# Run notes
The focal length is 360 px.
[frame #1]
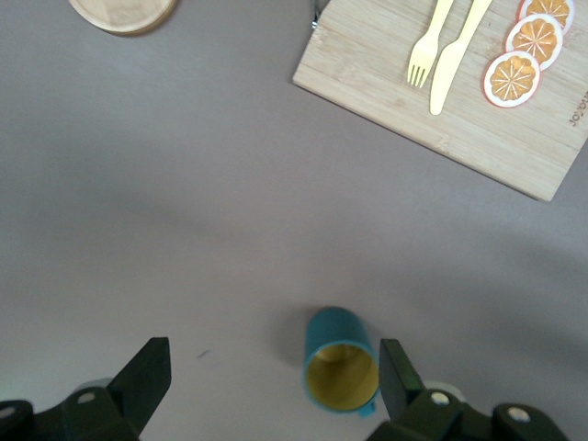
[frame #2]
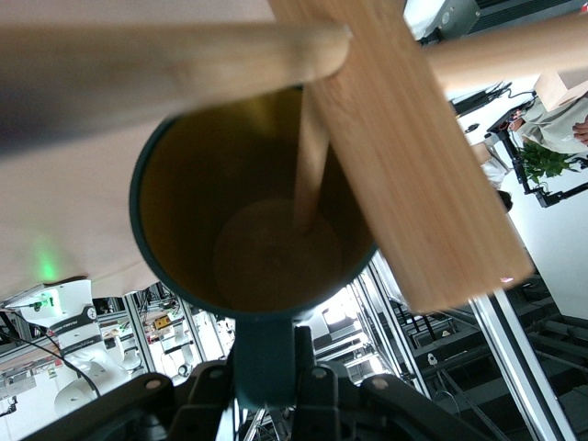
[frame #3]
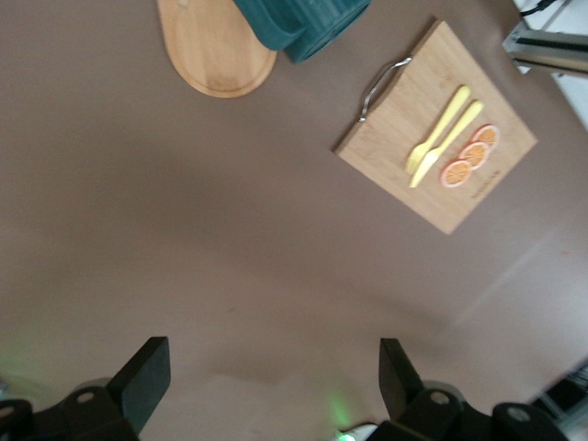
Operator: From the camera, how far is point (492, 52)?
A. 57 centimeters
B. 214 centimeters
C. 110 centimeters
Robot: A
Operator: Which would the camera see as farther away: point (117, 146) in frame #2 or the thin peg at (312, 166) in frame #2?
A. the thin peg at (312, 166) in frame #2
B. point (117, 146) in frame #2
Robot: B
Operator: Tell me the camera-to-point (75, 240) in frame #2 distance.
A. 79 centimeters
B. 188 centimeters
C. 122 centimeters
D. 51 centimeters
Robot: A
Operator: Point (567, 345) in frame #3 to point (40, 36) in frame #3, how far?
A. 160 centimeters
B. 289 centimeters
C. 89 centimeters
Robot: A
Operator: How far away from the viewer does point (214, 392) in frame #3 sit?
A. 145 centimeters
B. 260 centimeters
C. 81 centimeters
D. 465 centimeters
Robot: C
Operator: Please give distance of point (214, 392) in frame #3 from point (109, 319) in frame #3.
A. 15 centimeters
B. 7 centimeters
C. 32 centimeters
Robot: C
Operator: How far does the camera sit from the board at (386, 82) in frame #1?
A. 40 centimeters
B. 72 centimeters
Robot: A
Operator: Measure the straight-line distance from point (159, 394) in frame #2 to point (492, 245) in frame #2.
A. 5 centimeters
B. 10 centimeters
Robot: B
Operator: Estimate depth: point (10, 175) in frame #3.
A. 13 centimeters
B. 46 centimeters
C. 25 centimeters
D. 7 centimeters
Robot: B
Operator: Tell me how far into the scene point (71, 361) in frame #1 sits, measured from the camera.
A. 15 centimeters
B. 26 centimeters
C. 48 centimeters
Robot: C
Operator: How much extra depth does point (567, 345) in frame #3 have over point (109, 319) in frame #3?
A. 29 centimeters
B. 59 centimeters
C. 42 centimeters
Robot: B
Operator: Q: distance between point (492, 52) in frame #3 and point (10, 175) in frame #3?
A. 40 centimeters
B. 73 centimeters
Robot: B
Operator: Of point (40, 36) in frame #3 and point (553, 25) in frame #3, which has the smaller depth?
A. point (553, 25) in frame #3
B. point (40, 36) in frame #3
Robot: B
